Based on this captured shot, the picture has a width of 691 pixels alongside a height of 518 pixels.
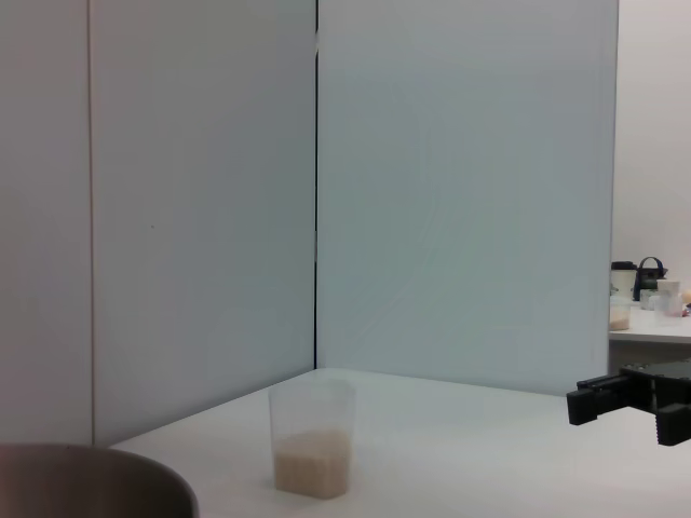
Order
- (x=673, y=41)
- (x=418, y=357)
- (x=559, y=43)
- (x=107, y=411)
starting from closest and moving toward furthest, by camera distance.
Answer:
(x=107, y=411)
(x=559, y=43)
(x=418, y=357)
(x=673, y=41)

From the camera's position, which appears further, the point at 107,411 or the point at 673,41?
the point at 673,41

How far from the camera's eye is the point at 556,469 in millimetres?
568

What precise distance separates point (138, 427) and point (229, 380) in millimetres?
146

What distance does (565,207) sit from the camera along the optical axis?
0.816 metres

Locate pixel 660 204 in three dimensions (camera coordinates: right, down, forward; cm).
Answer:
(122.7, -21.8, 253.2)

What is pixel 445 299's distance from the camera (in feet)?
2.917

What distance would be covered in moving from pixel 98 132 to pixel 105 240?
3.92 inches

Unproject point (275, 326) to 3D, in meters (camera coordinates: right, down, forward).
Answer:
(-0.083, 0.087, 0.877)

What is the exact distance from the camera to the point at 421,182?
892 millimetres

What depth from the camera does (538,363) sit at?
33.18 inches

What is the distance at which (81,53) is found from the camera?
23.17 inches

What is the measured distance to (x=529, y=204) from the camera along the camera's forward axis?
83.4 cm

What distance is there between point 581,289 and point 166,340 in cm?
49.7

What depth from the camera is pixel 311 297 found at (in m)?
0.957

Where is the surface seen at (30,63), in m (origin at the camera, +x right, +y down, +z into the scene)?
(-0.252, -0.163, 0.545)

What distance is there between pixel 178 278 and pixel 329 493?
30.7 centimetres

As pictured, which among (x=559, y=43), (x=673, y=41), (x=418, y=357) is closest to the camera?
(x=559, y=43)

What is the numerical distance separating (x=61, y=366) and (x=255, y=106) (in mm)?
396

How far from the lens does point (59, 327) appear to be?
58.2 centimetres

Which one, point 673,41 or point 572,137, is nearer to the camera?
point 572,137

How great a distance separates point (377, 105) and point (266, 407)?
43.7 cm

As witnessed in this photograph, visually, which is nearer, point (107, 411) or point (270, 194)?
point (107, 411)
